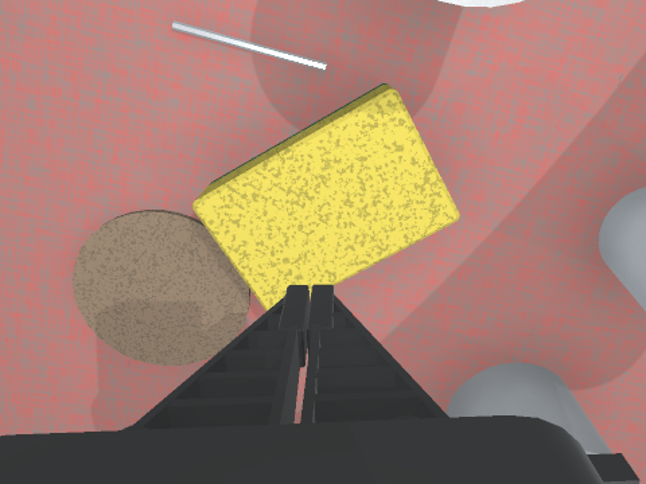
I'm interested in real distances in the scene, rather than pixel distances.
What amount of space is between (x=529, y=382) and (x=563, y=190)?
11.8 cm

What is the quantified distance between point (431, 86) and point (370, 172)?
0.204 ft

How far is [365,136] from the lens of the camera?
0.23 metres

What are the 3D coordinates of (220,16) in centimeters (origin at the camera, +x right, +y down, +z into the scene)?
(-4.9, -10.9, 25.3)

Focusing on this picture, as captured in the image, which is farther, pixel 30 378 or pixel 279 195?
pixel 30 378

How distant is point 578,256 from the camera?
294mm

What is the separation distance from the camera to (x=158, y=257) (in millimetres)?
295

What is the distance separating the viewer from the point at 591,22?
248mm

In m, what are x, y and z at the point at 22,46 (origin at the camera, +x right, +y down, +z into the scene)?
(-0.145, -0.095, 0.261)

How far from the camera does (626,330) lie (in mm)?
312

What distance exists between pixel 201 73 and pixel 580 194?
21.5 centimetres

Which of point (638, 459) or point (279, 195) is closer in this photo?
point (279, 195)

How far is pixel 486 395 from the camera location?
304 mm

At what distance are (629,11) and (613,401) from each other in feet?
0.80

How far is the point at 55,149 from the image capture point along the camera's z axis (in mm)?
279

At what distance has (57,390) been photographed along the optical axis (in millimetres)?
334
